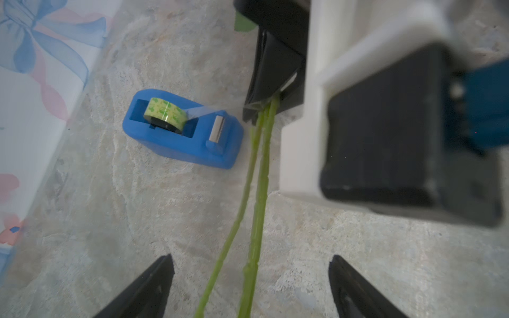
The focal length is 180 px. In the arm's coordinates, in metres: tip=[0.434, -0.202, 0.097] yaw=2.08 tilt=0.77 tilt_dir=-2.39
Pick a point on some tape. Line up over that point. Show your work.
Tape: pixel (165, 113)
Spot straight below the gripper: (271, 240)
Gap right in the picture: about -0.088 m
Gap up in the picture: about 0.109 m
Picture right, in the arm's axes = (cos(yaw), sin(yaw)) = (cos(2.08), sin(2.08)) = (-0.487, 0.873)
Picture up, in the arm's axes = (-sin(yaw), cos(yaw)) = (-0.873, -0.487)
Move = gap right * picture right + gap up * picture up = -0.088 * (-0.487, 0.873) + 0.109 * (-0.873, -0.487) = (-0.052, -0.130) m
Goal = tip + move = (0.434, -0.202) + (-0.052, -0.130) = (0.382, -0.332) m
Length of the move = sqrt((-0.052)^2 + (-0.130)^2) = 0.140 m
Lined up to begin with (within 0.02 m)? 0.140 >= 0.02, so no
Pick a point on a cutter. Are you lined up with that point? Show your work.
Cutter: pixel (218, 129)
Spot straight below the gripper: (271, 240)
Gap right in the picture: about -0.041 m
Gap up in the picture: about 0.094 m
Picture right, in the arm's axes = (cos(yaw), sin(yaw)) = (cos(2.08), sin(2.08)) = (-0.487, 0.873)
Picture up, in the arm's axes = (-sin(yaw), cos(yaw)) = (-0.873, -0.487)
Move = gap right * picture right + gap up * picture up = -0.041 * (-0.487, 0.873) + 0.094 * (-0.873, -0.487) = (-0.062, -0.082) m
Goal = tip + move = (0.434, -0.202) + (-0.062, -0.082) = (0.372, -0.284) m
Length of the move = sqrt((-0.062)^2 + (-0.082)^2) = 0.103 m
Lined up (within 0.02 m)? 0.103 >= 0.02, so no
